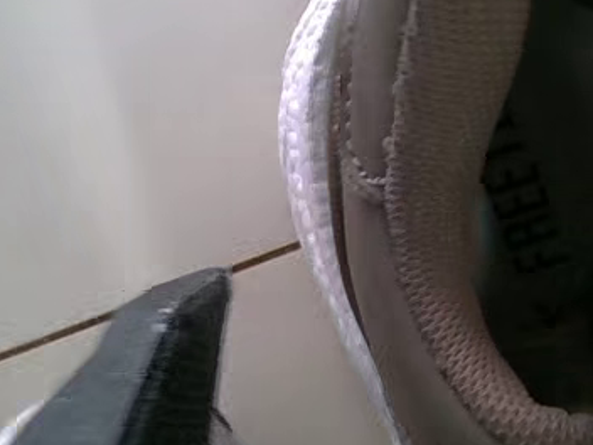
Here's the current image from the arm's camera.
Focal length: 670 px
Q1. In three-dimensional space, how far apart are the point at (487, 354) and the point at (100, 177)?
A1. 120 millimeters

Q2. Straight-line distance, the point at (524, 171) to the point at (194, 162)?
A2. 93 millimeters

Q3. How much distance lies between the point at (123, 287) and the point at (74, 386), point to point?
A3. 95 millimeters

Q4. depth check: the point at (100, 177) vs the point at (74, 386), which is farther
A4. the point at (100, 177)

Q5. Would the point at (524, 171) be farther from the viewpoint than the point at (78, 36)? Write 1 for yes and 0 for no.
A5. 0

